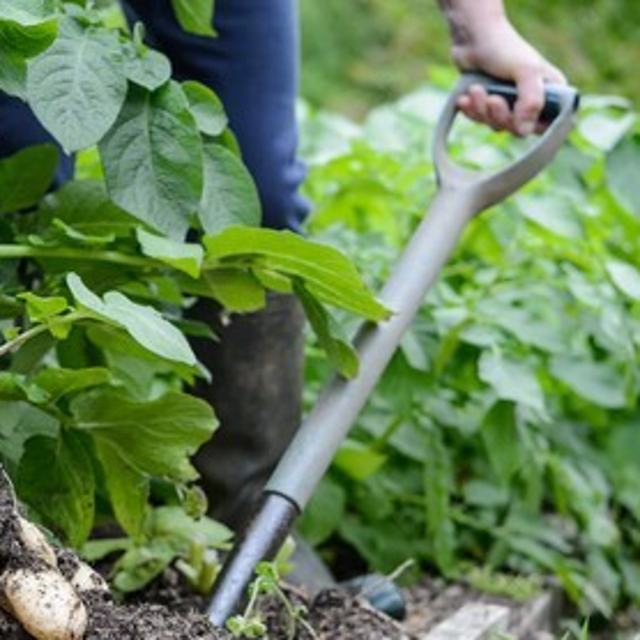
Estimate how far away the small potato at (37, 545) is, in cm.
173.2
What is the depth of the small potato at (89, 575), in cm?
182.0
